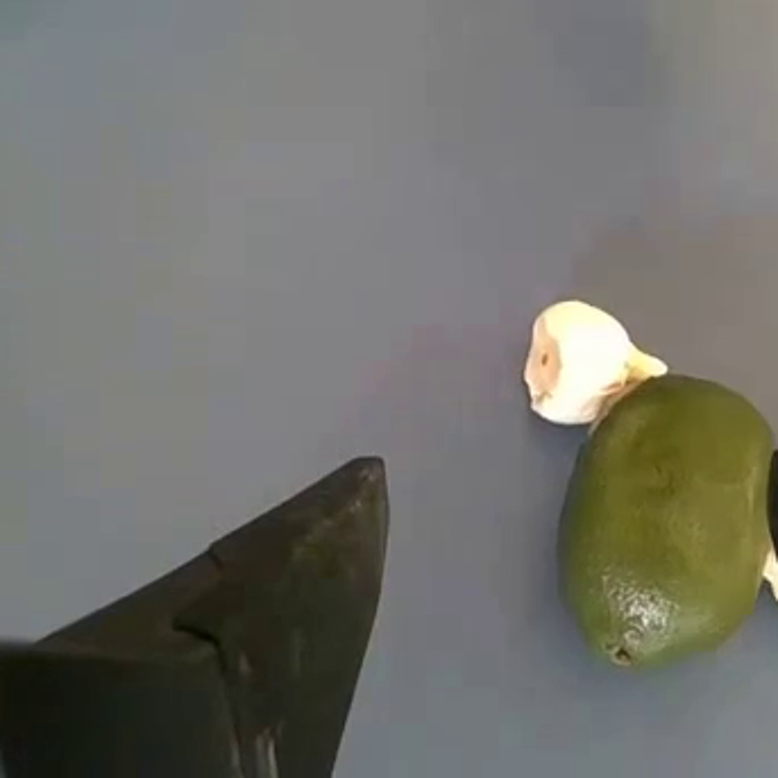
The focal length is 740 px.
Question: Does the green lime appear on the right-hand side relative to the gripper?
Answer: Yes.

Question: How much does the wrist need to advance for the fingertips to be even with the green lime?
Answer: Roughly 4.0cm.

